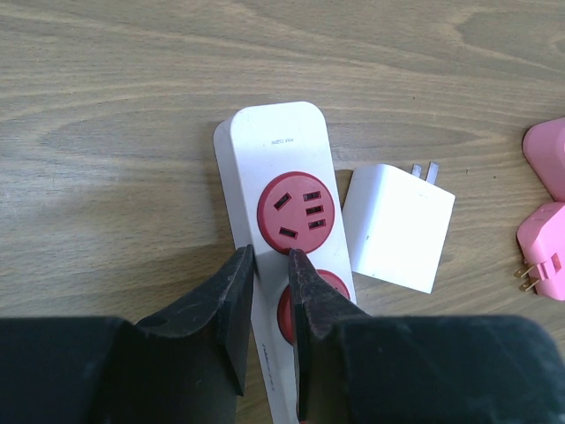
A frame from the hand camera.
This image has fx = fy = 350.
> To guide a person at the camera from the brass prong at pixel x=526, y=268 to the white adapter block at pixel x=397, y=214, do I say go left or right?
left
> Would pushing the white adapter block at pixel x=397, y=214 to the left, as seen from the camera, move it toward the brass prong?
no
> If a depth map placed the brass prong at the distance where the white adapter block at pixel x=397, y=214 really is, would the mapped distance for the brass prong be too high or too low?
too low
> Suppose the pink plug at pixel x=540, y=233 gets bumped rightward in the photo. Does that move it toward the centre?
no
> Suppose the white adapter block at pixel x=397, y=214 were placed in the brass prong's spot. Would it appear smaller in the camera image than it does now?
yes
